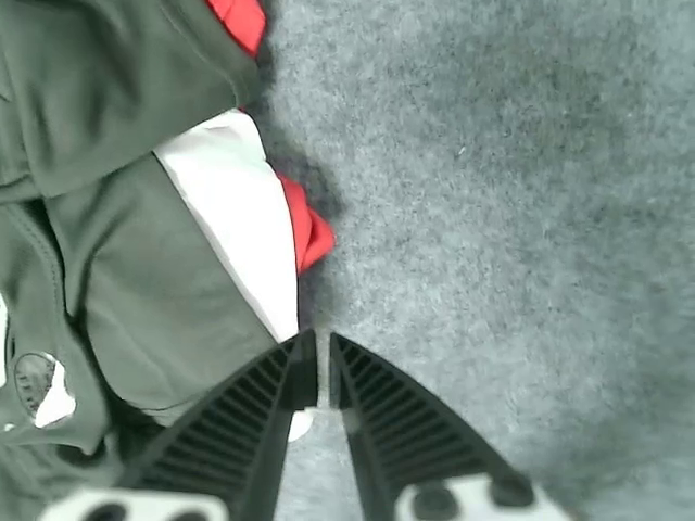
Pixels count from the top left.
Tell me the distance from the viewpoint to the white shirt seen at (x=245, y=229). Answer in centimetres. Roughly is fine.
Roughly 17 centimetres
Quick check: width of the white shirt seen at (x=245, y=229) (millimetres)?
Roughly 30 millimetres
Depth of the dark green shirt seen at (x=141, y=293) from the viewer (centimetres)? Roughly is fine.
Roughly 17 centimetres
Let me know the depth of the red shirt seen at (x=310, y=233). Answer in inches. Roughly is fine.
Roughly 7 inches
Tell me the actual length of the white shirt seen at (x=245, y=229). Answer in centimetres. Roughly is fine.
Roughly 7 centimetres
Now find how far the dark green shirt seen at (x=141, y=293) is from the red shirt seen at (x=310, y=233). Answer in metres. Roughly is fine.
Roughly 0.06 metres
